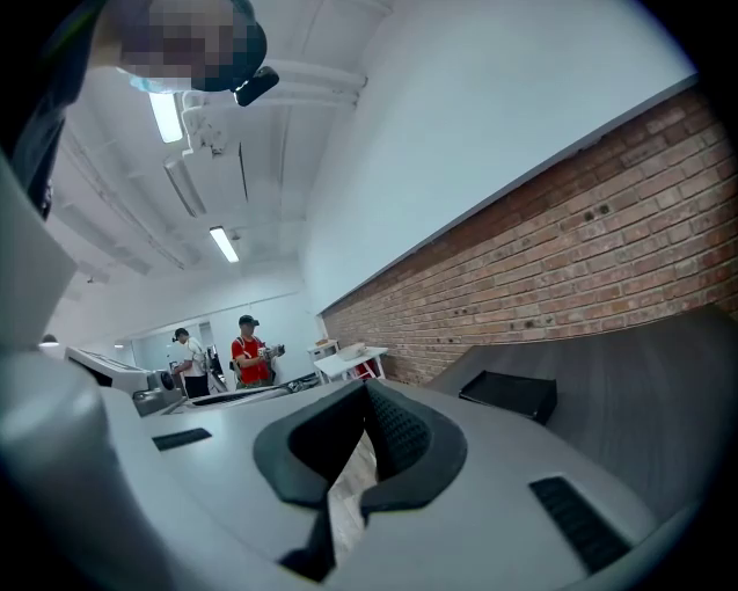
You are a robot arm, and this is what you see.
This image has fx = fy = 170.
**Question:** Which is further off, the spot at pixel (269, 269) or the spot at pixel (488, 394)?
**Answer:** the spot at pixel (269, 269)

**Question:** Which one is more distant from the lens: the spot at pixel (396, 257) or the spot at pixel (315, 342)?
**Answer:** the spot at pixel (315, 342)

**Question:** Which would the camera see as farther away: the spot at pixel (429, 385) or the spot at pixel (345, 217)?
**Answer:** the spot at pixel (345, 217)

